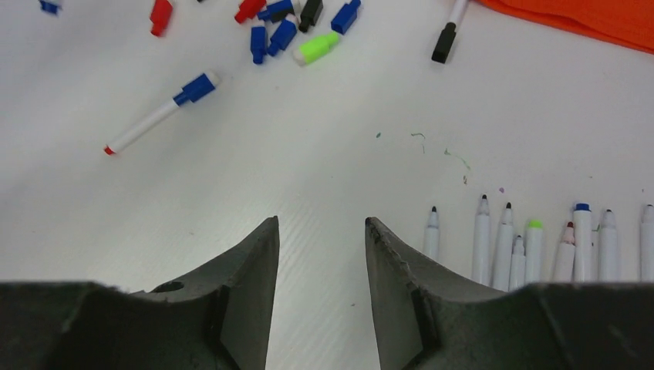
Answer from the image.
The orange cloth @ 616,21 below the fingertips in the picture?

No

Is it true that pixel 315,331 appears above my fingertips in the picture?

No

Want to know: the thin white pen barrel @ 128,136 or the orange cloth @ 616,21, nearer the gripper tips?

The thin white pen barrel

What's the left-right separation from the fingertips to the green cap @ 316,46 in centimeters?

Left: 0.6 cm

